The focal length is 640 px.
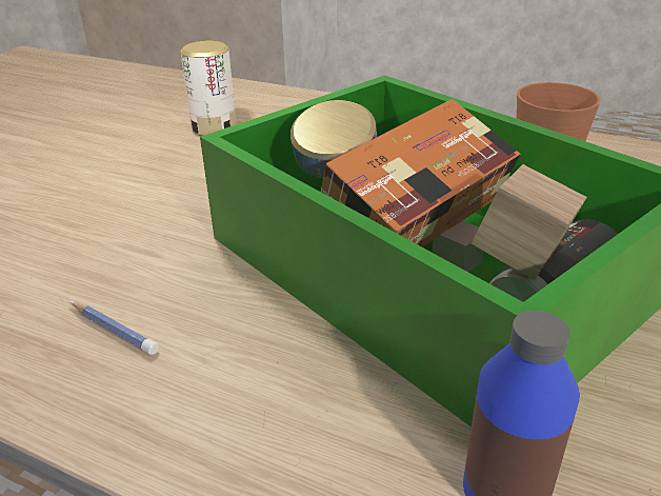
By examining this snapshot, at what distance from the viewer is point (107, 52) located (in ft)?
6.511

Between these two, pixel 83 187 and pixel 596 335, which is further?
pixel 83 187

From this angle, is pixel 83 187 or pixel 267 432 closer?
pixel 267 432

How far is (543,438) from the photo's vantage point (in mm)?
360

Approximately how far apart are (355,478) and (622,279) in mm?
245

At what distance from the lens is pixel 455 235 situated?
2.034ft

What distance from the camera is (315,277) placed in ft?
1.850

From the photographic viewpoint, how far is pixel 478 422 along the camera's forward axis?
385 millimetres

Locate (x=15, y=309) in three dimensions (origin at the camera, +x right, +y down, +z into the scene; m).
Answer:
(-0.299, 0.058, 0.600)

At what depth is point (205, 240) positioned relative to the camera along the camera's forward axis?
0.693 metres

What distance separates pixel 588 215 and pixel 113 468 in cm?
47.4

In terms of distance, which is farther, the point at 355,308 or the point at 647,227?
the point at 355,308

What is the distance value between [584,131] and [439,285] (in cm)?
37.8

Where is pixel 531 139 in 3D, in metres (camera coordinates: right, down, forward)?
(0.198, -0.107, 0.632)

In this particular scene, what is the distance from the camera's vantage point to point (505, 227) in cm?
49.0

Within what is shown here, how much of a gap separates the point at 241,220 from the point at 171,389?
0.189 metres

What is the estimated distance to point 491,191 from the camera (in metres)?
0.635
